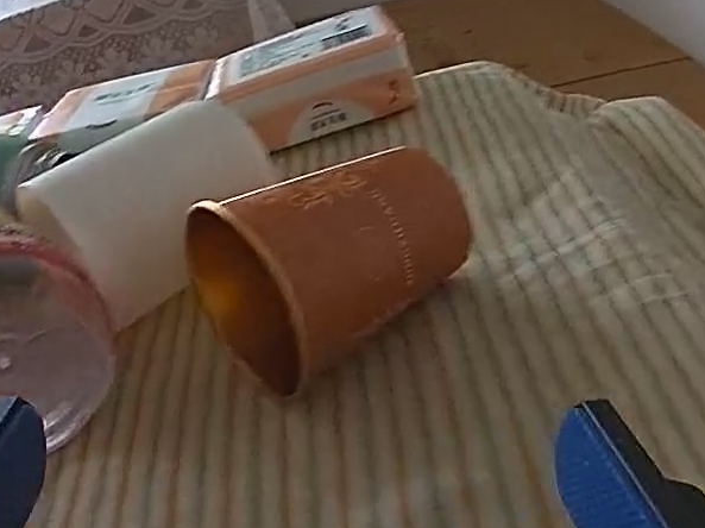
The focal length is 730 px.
Width of the orange cup located at column 296, row 269 please. Tell me briefly.
I'd estimate 2.3 inches.
How much length does the orange cup located at column 296, row 269 have? Tell me briefly.
I make the orange cup located at column 296, row 269 about 4.0 inches.
How far back from the lens is the orange cup located at column 296, row 269? Tell me briefly.
Approximately 8.6 inches.
